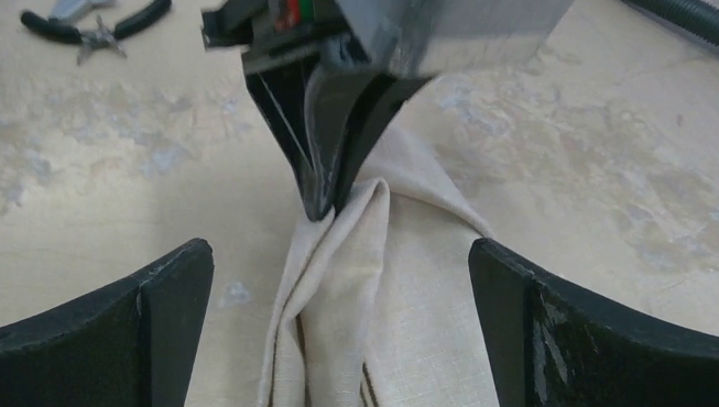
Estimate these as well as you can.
depth reading for the surface at (x=330, y=167): 20 centimeters
the surface at (x=249, y=352) distance from viewpoint: 23 centimeters
the surface at (x=472, y=4) camera range: 8 centimeters
true distance the surface at (x=249, y=352) to the surface at (x=672, y=138): 32 centimeters
viewer distance to the surface at (x=283, y=195): 29 centimeters
range to the surface at (x=24, y=282): 24 centimeters
